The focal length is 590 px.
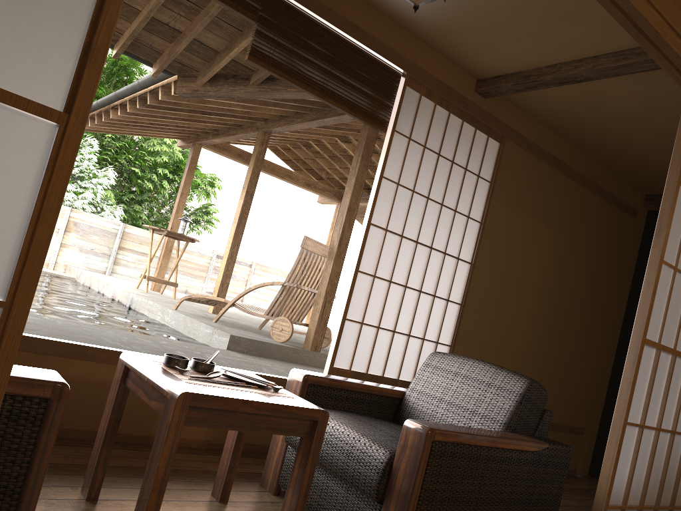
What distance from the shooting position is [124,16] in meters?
3.86

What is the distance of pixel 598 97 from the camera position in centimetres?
363

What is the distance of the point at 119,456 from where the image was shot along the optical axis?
8.15ft

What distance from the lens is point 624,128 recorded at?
13.0 ft

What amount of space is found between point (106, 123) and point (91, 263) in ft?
8.41

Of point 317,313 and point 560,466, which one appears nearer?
point 560,466

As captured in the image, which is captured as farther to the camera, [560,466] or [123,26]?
[123,26]

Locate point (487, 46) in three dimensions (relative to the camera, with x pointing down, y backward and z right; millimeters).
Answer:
(-1261, -3375, 839)

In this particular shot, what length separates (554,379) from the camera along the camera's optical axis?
471 centimetres

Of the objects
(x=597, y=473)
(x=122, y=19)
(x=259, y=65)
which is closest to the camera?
(x=259, y=65)

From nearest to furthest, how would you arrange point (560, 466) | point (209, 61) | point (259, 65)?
1. point (560, 466)
2. point (259, 65)
3. point (209, 61)

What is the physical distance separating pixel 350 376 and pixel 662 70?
2381 millimetres

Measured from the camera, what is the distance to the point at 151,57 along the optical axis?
167 inches

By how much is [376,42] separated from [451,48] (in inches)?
19.9

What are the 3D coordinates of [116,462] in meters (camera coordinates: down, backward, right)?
(0.79, -2.40, -0.91)

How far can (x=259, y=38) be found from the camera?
297cm

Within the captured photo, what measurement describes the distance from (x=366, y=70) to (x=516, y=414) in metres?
2.06

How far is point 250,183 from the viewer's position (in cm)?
604

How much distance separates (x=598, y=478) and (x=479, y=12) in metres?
4.03

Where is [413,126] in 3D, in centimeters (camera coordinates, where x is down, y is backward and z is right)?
(-85, -356, 44)

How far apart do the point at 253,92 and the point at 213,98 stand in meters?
0.36

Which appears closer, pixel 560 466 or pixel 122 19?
pixel 560 466

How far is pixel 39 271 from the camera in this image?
35.5 inches
